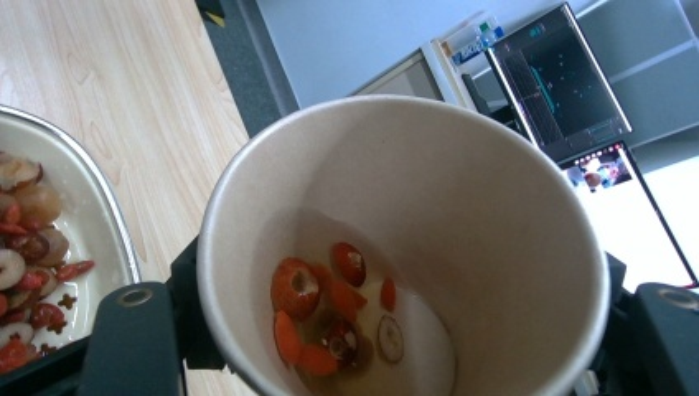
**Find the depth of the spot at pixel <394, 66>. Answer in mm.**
Roughly 1453mm.

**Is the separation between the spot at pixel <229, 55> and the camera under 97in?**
yes

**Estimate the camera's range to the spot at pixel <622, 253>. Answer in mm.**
The spot at pixel <622, 253> sits about 1466mm away.

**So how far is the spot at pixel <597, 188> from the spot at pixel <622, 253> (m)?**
That's roughly 0.281m.

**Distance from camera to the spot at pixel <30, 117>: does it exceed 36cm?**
no

